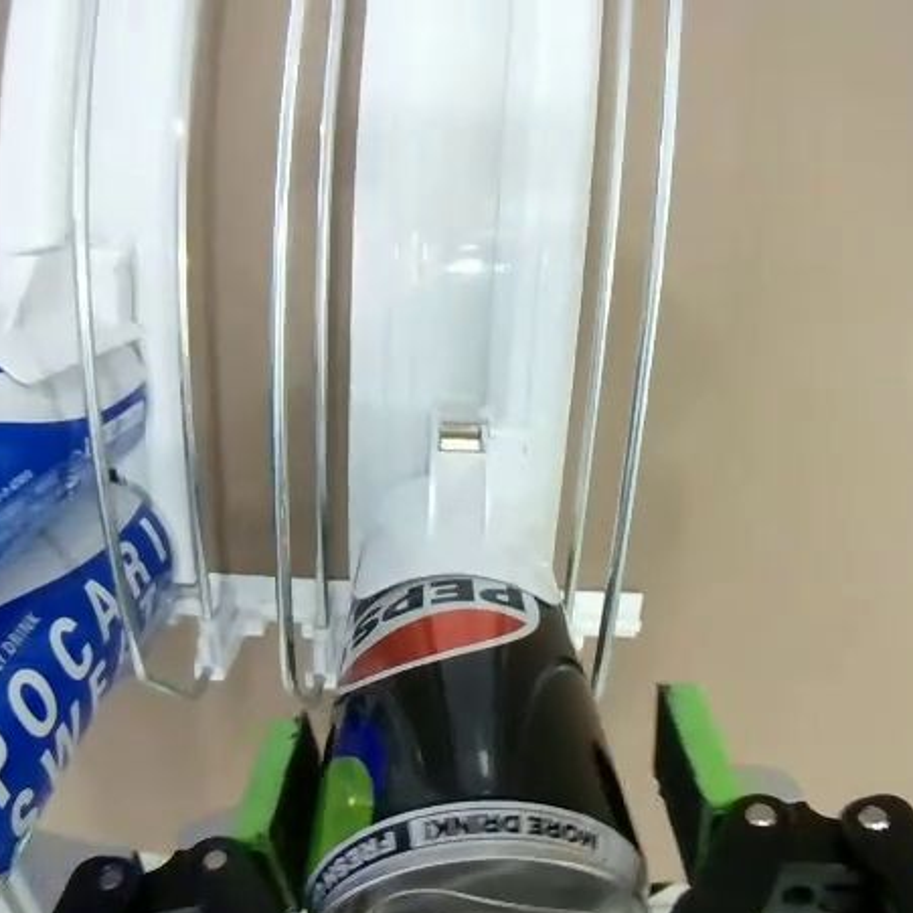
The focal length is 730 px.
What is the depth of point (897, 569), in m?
0.244
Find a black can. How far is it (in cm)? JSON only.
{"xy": [474, 831], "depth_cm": 9.4}
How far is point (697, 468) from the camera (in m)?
0.227
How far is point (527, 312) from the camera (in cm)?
20.1
